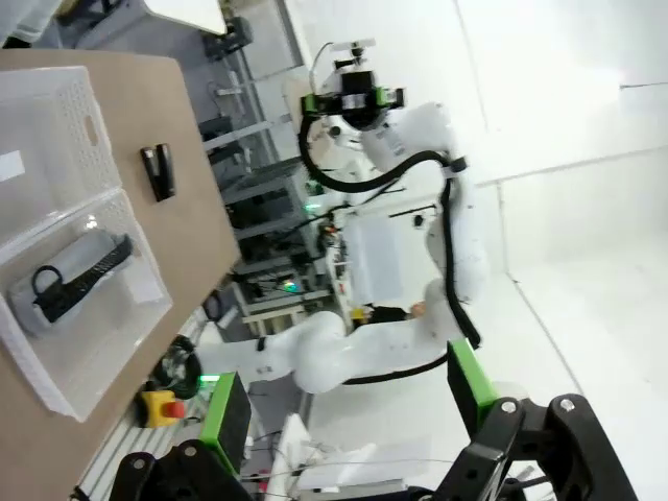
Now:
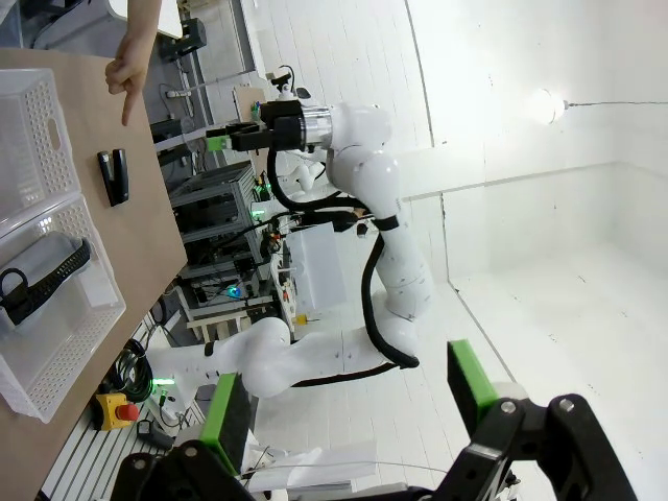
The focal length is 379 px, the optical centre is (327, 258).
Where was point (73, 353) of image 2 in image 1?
[115, 350]
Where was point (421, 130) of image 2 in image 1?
[474, 119]
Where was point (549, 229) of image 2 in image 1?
[607, 217]
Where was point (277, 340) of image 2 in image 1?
[330, 334]
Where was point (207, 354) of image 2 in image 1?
[258, 349]
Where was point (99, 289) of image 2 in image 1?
[144, 285]
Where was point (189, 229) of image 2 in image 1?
[244, 225]
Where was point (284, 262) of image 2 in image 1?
[340, 256]
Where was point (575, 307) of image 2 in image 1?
[634, 298]
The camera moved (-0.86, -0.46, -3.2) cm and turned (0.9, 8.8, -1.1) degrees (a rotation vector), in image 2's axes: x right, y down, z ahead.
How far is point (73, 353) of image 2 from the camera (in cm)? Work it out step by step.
In image 1: (115, 350)
Lens distortion: too large to triangulate
Depth ≈ 46.5 cm
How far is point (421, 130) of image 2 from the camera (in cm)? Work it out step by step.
In image 1: (474, 119)
Lens distortion: too large to triangulate
Depth ≈ 342.2 cm
